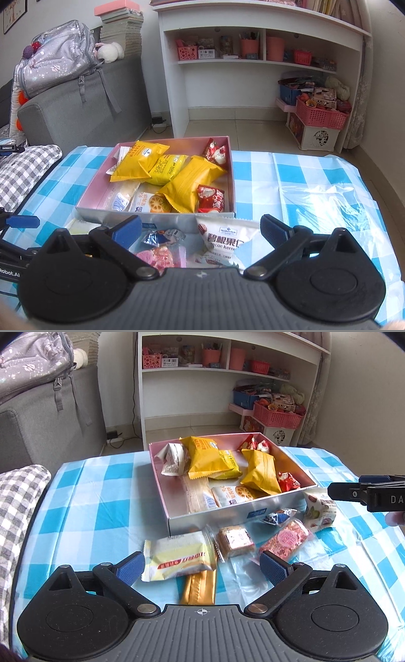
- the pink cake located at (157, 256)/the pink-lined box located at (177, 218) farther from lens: The pink-lined box.
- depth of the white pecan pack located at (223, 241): 19.4 centimeters.
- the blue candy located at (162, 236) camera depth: 22.7 centimeters.
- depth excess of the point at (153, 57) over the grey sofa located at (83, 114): 42.5 centimeters.
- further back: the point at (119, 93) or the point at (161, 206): The point at (119, 93).
